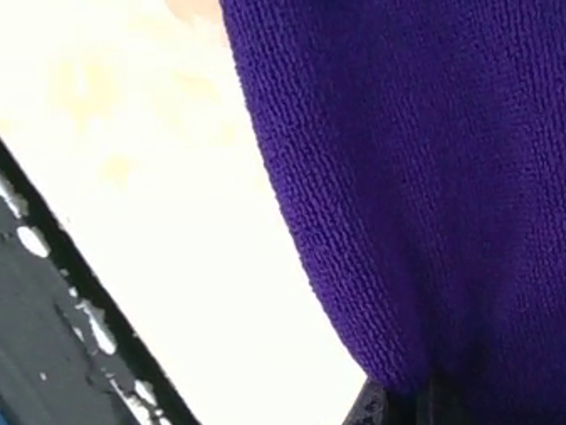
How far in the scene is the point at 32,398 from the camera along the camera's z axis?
240 millimetres

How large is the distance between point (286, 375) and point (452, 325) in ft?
0.204

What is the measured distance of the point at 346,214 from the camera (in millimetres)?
127

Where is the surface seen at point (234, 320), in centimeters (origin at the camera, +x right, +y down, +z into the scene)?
(-1.2, 2.7, 18.8)

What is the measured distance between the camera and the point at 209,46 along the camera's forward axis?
177 mm

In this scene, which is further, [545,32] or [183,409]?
[183,409]

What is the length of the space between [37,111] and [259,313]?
0.085m

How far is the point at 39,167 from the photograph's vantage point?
0.220 meters

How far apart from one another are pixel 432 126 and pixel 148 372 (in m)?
0.119

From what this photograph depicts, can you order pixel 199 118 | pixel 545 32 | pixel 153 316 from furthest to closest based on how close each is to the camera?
pixel 153 316, pixel 199 118, pixel 545 32

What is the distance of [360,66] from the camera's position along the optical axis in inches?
5.18

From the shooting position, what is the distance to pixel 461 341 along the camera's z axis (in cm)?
13.0

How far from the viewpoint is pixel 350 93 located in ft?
0.430

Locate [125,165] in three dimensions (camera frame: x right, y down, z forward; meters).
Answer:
(-0.039, -0.011, 0.200)

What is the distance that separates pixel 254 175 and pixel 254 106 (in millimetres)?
44

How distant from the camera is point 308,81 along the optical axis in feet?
0.425

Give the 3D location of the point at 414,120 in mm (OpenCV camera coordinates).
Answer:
(24, -17, 131)

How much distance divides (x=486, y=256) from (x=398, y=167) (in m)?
0.022

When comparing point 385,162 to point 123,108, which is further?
point 123,108

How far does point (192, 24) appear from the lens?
0.586ft

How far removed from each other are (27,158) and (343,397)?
11.3 cm

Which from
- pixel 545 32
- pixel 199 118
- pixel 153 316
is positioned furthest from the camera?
pixel 153 316

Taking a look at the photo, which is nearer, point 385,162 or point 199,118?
point 385,162
